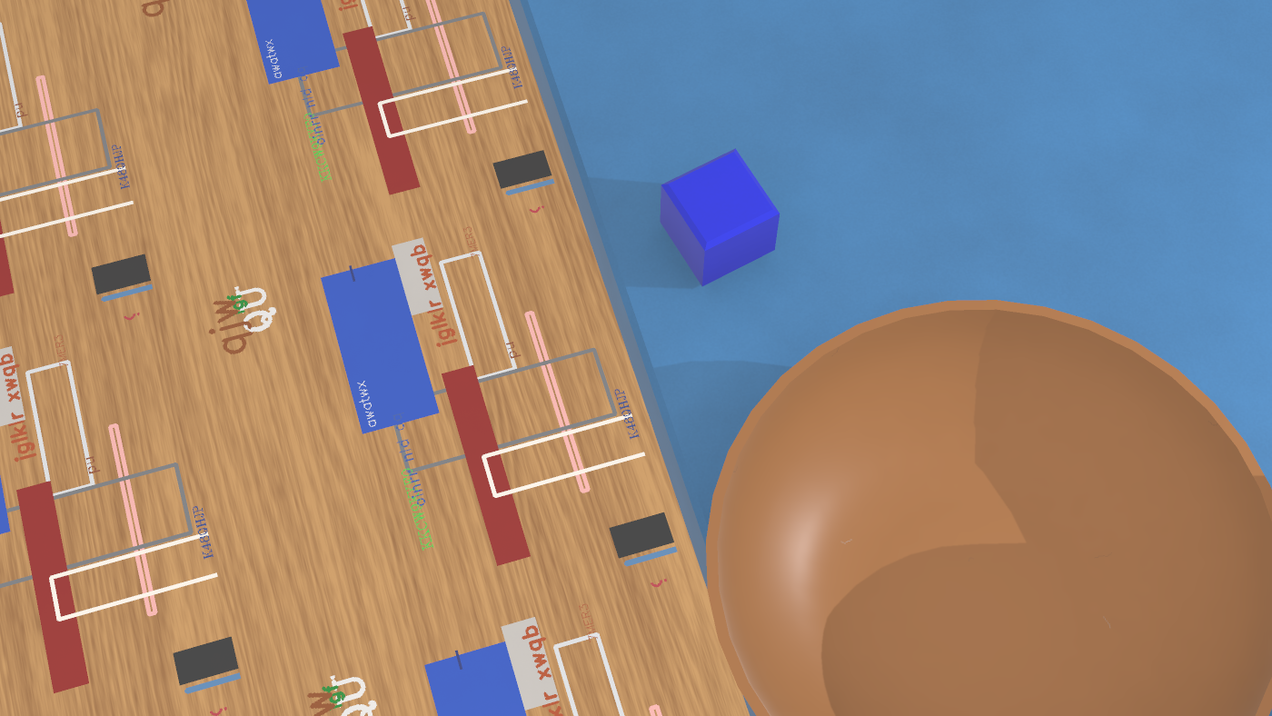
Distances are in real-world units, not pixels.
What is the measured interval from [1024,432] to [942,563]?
4.5 cm

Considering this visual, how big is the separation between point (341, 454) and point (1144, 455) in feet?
2.68

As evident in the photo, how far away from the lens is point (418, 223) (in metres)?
1.36

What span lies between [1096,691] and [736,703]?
70.2cm

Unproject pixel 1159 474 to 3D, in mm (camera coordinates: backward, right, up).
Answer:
(-544, 146, -32)

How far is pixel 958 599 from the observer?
1.777ft

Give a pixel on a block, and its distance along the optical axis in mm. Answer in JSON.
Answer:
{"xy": [719, 217], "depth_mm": 569}

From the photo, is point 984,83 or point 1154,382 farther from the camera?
point 984,83

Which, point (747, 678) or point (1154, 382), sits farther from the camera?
point (1154, 382)

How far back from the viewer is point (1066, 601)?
1.777ft

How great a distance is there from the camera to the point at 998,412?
0.56 m

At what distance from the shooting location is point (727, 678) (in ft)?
4.02

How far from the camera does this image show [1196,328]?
58.2 cm

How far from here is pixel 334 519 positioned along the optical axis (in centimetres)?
127.0

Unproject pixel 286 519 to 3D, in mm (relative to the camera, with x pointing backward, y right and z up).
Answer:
(-1270, -227, -105)

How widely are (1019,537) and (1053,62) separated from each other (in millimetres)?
164

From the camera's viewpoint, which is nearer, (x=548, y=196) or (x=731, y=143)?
(x=731, y=143)

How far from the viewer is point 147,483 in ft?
4.20
